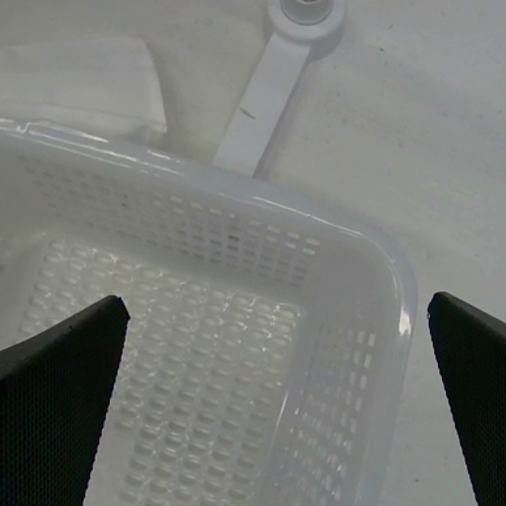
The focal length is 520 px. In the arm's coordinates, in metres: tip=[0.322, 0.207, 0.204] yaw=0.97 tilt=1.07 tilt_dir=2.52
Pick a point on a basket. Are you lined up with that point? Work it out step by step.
Basket: at (269, 302)
Going straight down, the gripper lands at: (272, 316)
Error right in the picture ≈ -0.002 m
Error up in the picture ≈ 0.010 m
Picture right, in the arm's axes = (cos(yaw), sin(yaw)) = (cos(0.97), sin(0.97)) = (0.565, 0.825)
Picture up, in the arm's axes = (-sin(yaw), cos(yaw)) = (-0.825, 0.565)
Move = error right * picture right + error up * picture up = -0.002 * (0.565, 0.825) + 0.010 * (-0.825, 0.565) = (-0.009, 0.004) m
New position = tip + move = (0.322, 0.207) + (-0.009, 0.004) = (0.313, 0.211) m
Length of the move = sqrt((-0.009)^2 + 0.004^2) = 0.010 m
Lined up (within 0.02 m)? 0.010 < 0.02, so yes
